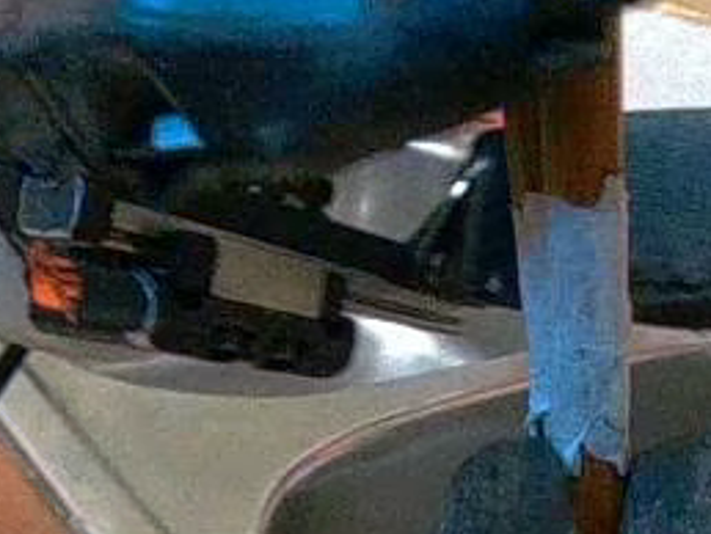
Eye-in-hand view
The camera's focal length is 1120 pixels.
As far as I can tell, point [15, 218] is 16.5 centimeters from the camera.
Point [502, 499] lies at roughly 8.5 centimeters from the camera.
The range offset of point [67, 323] beyond point [626, 320] is 5.7 centimeters.
Seen from the camera, point [108, 513] lies at a depth of 34.3 centimeters.
Along the camera's viewing axis, point [114, 199] is 13.7 centimeters out.
Between point [15, 218] and point [502, 499], the distance is 10.2 centimeters.
